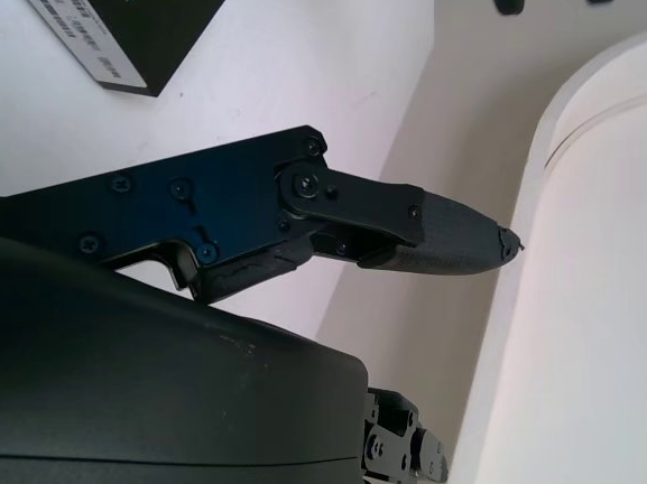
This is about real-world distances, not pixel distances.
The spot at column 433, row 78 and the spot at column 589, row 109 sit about 29.8 centimetres from each other.
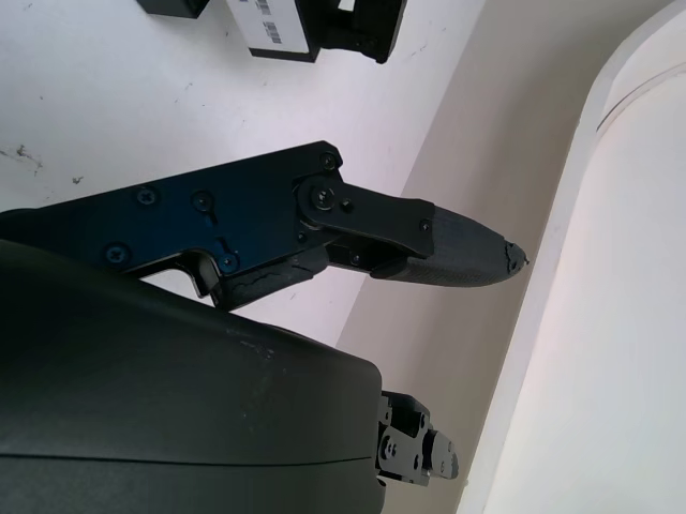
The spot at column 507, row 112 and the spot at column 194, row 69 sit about 62.1 centimetres from each other.
